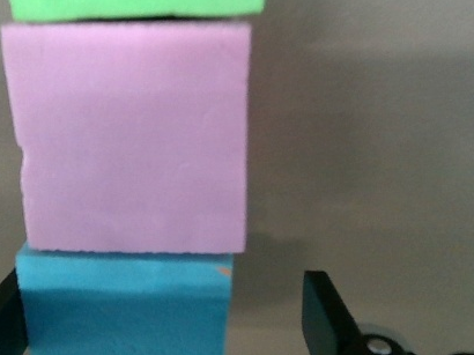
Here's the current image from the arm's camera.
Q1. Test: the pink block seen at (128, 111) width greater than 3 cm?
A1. Yes

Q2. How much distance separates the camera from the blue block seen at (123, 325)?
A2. 12.9 cm

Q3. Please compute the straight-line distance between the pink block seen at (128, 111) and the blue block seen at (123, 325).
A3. 6.4 cm

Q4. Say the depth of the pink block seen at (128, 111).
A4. 11.2 cm

